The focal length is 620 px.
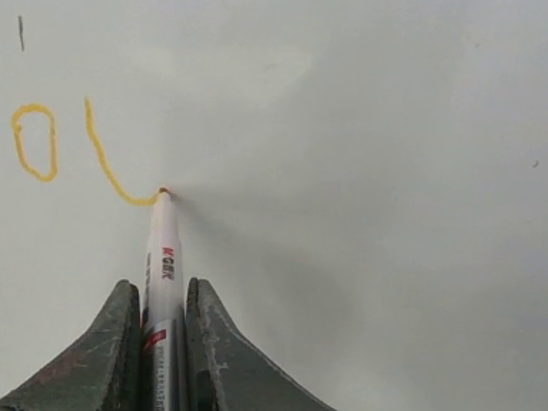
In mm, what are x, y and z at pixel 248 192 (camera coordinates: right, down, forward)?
(-9, -4, 192)

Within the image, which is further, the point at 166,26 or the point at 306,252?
the point at 306,252

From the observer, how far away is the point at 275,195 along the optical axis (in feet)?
0.62

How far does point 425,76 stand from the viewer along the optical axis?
16.0 cm

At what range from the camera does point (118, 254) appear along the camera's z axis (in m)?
0.22

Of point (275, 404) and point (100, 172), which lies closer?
point (275, 404)

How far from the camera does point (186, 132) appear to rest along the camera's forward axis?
0.19 m

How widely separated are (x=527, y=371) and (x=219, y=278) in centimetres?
9.8

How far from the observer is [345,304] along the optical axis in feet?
0.66

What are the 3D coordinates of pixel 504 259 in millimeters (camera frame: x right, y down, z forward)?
(62, 15, 178)

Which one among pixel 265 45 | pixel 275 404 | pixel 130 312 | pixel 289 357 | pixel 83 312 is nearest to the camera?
pixel 275 404

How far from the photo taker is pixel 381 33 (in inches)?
6.23

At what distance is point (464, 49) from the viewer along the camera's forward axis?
15.5 cm

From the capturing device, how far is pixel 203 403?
8.2 cm

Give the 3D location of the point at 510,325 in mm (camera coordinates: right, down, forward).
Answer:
(66, 34, 187)

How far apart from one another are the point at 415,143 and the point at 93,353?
0.11 m

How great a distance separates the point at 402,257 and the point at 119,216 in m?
0.10

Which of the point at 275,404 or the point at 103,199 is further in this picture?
the point at 103,199

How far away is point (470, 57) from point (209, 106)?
7.1cm

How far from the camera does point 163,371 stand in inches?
4.24

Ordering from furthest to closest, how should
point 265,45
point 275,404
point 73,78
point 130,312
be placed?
point 73,78 > point 265,45 > point 130,312 > point 275,404

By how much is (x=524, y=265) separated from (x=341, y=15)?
8.3 cm

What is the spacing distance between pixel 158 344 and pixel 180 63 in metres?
0.09
